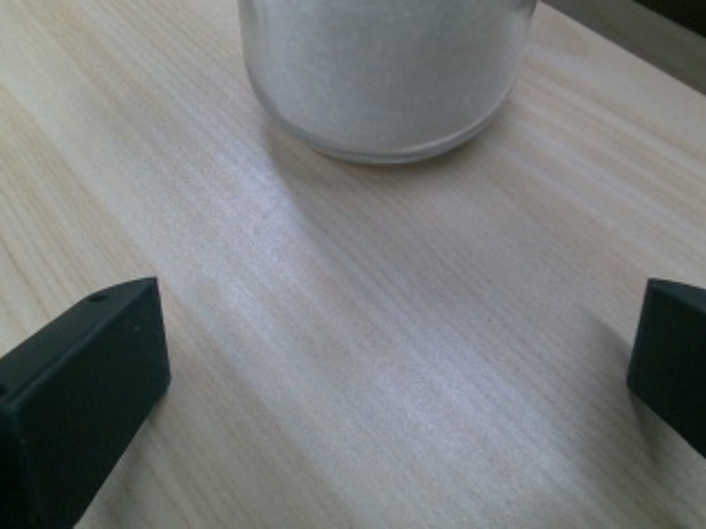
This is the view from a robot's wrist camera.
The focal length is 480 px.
**Which one is deeper in the image, pixel <111, 236> or pixel <325, 424>?**
pixel <111, 236>

**How far away from the viewer does the white-filled jar near <389, 67> sit? (in millimeters)**
126 mm

**distance camera pixel <347, 333>
(in millimeters)**
132 mm

**From where the camera stands, is pixel <69, 102> or pixel <309, 501> closer?**
pixel <309, 501>

**Depth estimate for pixel <462, 477>, please. (in millimeters)**
115 mm

**What distance is there between pixel <552, 402> and the white-filled jar near <389, 67>? (in millimeters)**
98 mm

